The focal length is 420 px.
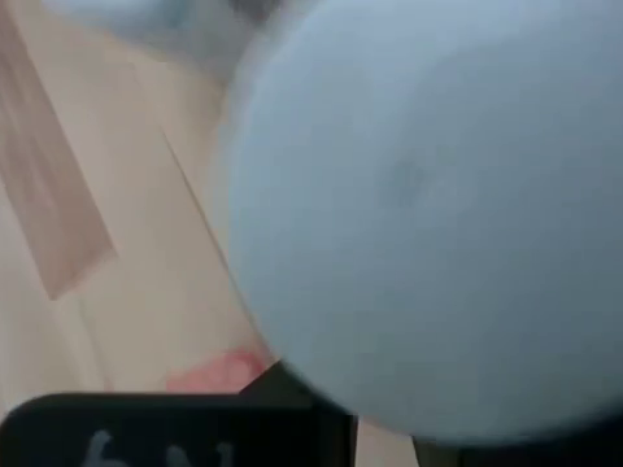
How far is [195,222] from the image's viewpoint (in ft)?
0.494

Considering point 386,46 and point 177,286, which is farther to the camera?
point 177,286

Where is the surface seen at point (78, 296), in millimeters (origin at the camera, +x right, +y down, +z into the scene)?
(-96, 26, 180)

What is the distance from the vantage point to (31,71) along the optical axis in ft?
0.621

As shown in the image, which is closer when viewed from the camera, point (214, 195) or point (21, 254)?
point (214, 195)

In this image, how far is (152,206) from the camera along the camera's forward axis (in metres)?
0.160

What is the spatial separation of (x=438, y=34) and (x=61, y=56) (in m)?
0.190

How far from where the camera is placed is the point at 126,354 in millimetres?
168

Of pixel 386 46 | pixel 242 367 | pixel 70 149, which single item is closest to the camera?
pixel 386 46

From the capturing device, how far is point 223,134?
0.144 metres

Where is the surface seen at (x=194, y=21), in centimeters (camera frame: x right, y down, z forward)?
(-2.4, -4.4, 9.0)

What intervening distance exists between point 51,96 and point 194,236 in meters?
0.096

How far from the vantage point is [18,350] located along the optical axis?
200 mm

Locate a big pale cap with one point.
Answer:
(462, 208)

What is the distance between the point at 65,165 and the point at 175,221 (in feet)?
0.211

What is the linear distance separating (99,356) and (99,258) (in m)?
0.040

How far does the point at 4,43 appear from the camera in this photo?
197mm

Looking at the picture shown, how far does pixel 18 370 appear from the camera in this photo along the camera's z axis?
200 mm
